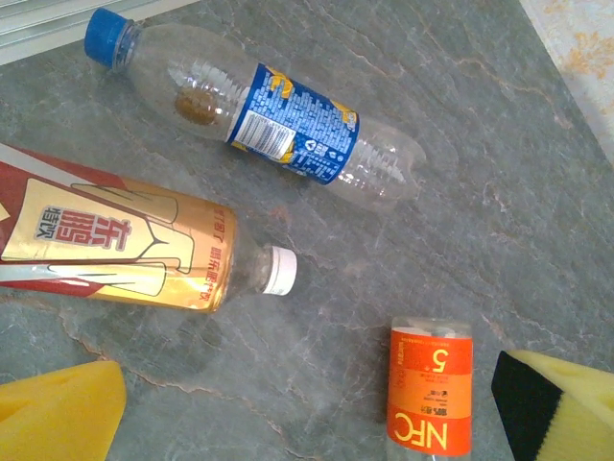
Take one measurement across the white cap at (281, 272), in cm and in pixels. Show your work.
True size ≈ 2.9 cm
Edges: (277, 294), (286, 249)
Size in the image = √((286 − 277)² + (294 − 249)²) = 46 px
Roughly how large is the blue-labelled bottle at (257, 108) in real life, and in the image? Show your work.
True size ≈ 22.9 cm
Edges: (87, 28), (415, 184)
Size in the image = √((415 − 87)² + (184 − 28)²) = 363 px
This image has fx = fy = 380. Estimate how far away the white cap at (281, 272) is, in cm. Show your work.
Depth = focal length × true size / size in the image = 380 × 2.9 / 46 = 24.0 cm
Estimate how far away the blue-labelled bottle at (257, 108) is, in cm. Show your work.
Depth = focal length × true size / size in the image = 380 × 22.9 / 363 = 24.0 cm
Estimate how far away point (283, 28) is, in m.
0.316
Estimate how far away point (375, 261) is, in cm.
31.5
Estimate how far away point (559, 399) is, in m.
0.068
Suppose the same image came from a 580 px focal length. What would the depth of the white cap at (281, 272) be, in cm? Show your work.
Depth = focal length × true size / size in the image = 580 × 2.9 / 46 = 36.6 cm
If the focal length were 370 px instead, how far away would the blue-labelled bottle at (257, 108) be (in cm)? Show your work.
Depth = focal length × true size / size in the image = 370 × 22.9 / 363 = 23.3 cm
